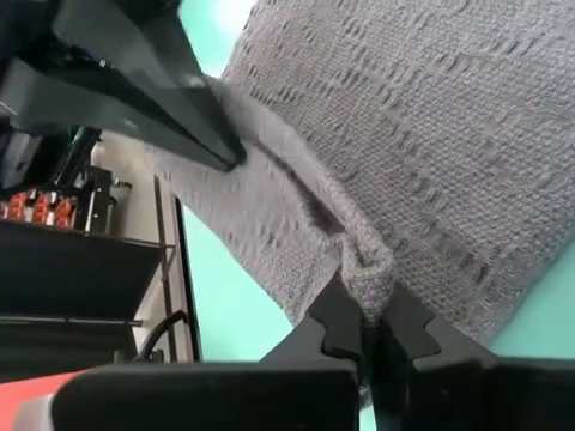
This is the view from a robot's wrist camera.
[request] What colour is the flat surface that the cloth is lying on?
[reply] The surface is a pale turquoise green.
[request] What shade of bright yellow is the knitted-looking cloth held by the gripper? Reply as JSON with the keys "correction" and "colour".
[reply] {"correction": "The cloth is not bright yellow.", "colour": "grey"}
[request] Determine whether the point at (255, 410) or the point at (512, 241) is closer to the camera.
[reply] the point at (255, 410)
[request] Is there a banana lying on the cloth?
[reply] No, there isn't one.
